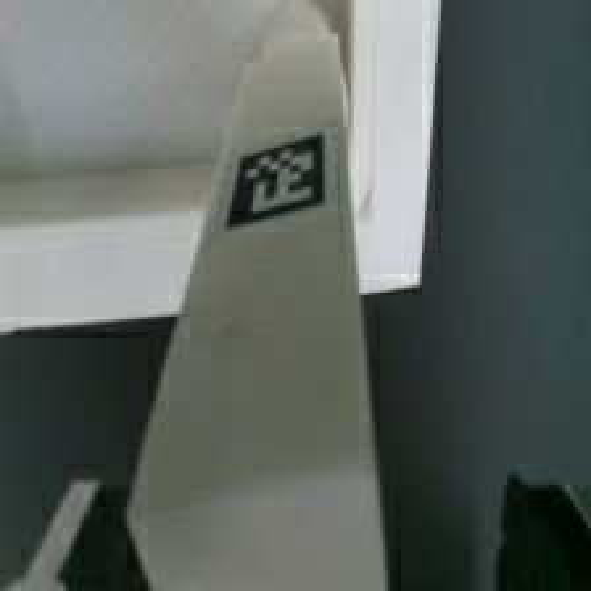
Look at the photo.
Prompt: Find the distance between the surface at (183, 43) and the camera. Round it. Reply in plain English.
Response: The surface at (183, 43) is at a depth of 16 centimeters.

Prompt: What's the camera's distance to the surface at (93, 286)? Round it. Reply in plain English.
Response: Along the camera's viewing axis, the surface at (93, 286) is 17 centimeters out.

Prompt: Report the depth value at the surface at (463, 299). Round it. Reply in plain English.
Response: The depth of the surface at (463, 299) is 21 centimeters.

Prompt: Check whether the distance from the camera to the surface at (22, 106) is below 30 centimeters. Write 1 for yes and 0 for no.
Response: 1

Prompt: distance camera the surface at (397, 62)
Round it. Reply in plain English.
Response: The surface at (397, 62) is at a depth of 14 centimeters.

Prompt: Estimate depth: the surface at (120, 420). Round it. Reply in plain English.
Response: The surface at (120, 420) sits 24 centimeters from the camera.

